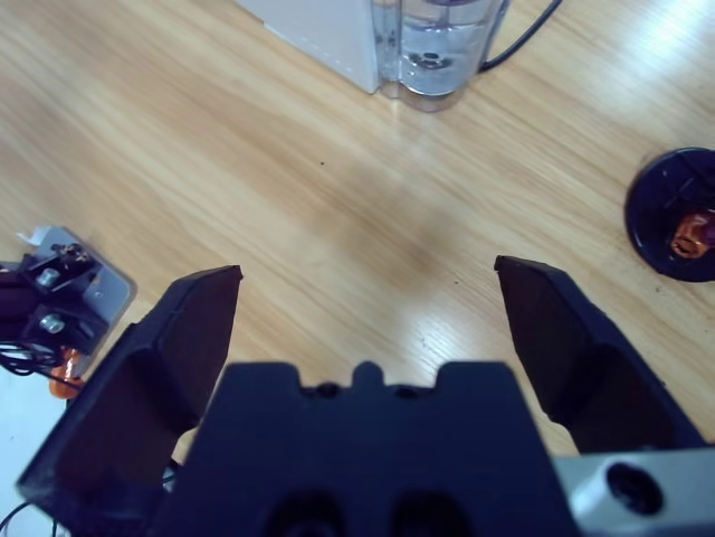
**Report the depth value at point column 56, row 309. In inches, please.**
11.1 inches

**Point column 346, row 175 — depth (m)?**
0.299 meters

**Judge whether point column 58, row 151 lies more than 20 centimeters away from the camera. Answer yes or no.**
Yes

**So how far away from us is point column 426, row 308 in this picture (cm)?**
29.0 centimeters

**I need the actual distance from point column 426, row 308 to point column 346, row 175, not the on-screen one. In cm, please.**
13.8 centimeters

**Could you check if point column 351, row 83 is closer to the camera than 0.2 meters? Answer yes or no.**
No

